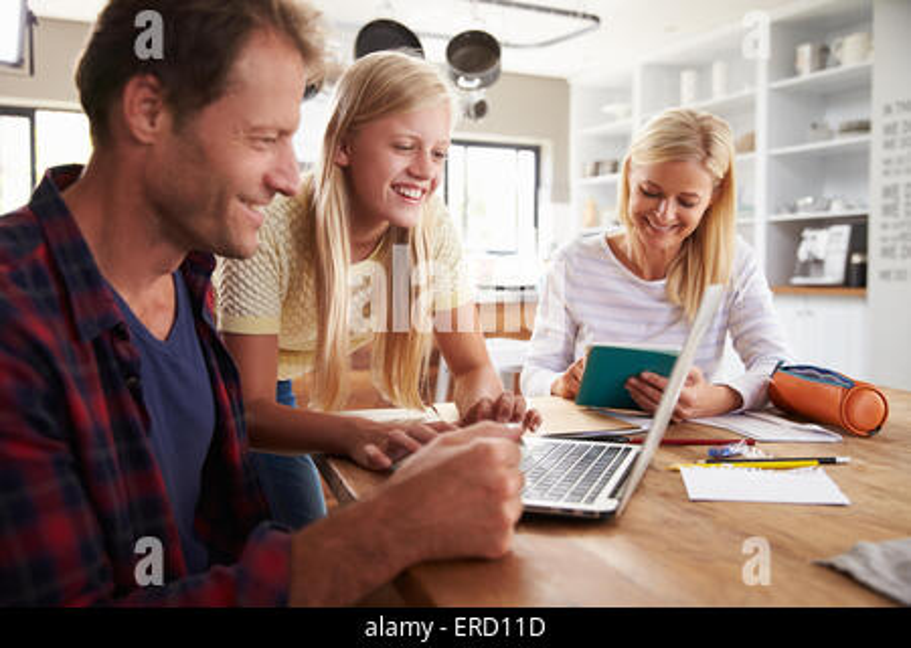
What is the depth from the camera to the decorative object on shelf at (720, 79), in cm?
530.1
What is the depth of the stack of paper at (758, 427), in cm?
122.9
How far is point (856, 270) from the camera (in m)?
4.273
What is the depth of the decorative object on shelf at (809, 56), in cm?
455.1
